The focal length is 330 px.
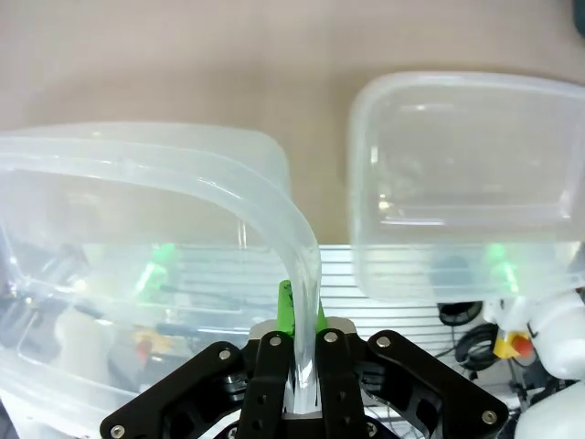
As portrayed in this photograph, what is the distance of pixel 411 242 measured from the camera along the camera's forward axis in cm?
37.9

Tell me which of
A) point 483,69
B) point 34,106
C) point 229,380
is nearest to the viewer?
point 229,380

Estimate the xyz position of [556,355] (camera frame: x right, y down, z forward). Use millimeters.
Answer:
(383, 188, 345)

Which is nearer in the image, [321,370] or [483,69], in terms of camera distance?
[321,370]

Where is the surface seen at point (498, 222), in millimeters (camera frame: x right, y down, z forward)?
(249, -4, 348)

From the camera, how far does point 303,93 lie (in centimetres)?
29.9

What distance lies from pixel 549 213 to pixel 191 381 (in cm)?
43.4

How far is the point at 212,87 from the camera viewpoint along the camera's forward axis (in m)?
0.304

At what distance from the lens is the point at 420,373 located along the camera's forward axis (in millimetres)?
87

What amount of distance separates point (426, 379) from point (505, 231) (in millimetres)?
352

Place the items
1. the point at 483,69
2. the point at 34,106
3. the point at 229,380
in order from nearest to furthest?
the point at 229,380 < the point at 483,69 < the point at 34,106

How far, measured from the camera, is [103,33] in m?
0.273

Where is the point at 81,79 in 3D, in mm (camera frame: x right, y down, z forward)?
(-247, -172, 304)

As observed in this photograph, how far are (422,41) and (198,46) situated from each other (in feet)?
0.697

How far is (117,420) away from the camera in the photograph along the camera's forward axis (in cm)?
6.9

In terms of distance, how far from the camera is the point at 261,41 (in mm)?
274

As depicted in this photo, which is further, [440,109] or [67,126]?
[67,126]

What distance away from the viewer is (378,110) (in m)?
0.300

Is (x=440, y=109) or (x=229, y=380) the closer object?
(x=229, y=380)

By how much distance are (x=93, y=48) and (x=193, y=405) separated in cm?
37.3

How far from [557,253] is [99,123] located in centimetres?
62.5

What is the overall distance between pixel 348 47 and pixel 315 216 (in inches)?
7.34

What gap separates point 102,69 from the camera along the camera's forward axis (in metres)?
0.297
